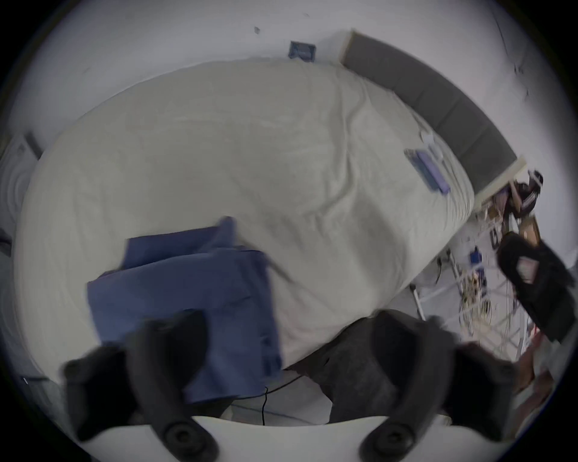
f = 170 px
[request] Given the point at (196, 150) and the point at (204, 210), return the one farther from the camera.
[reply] The point at (196, 150) is the farther one.
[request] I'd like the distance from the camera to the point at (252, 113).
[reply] The point at (252, 113) sits about 0.356 m away.
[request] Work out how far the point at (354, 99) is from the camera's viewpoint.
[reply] The depth is 0.565 m.
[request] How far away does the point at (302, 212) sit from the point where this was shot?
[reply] Maybe 0.268 m.
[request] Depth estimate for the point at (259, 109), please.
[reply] Depth: 0.371 m.
